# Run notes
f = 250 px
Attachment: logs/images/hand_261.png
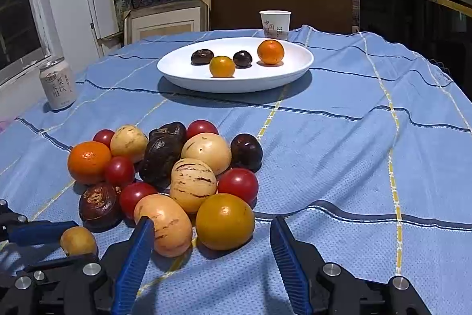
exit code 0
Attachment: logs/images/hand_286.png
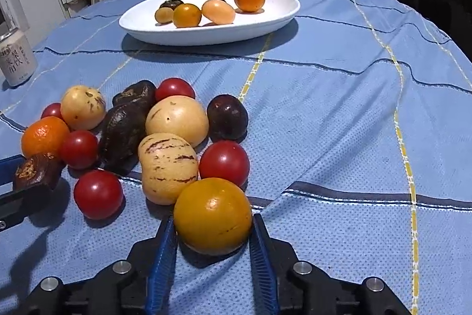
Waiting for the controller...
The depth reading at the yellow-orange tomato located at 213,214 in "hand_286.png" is 10.4 cm.
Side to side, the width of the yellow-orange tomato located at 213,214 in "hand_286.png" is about 3.6 cm.
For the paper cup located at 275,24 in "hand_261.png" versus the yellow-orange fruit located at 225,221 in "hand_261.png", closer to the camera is the yellow-orange fruit.
